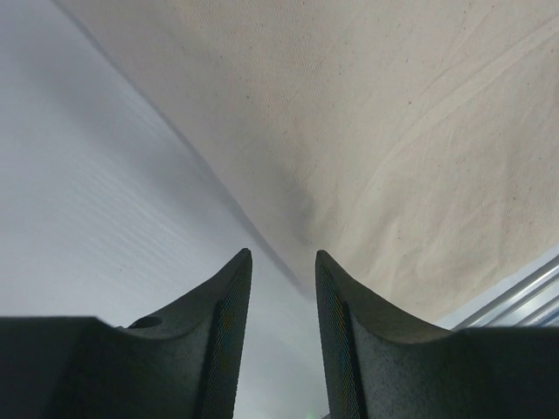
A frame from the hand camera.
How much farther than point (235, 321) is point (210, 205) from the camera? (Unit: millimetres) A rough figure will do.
102 mm
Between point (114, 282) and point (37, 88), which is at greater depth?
Point (114, 282)
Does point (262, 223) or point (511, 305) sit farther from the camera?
Point (511, 305)
